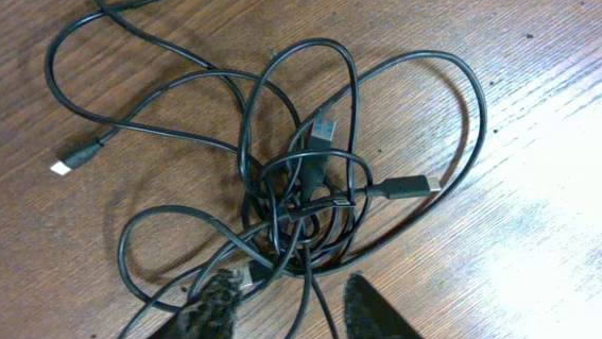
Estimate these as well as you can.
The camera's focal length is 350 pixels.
Please identify which of the spot at pixel (470, 273) and the spot at pixel (208, 329) is nearest the camera.

The spot at pixel (208, 329)

what is distance of the spot at pixel (439, 155) to the camera

21.9 cm

What depth would a depth sensor at the camera report for the spot at pixel (333, 156)?

20.7 cm

I want to know how far the spot at pixel (272, 179) is from the camera.

19.4 cm

how far the spot at pixel (333, 156) from the spot at pixel (208, 329)

15.2 cm

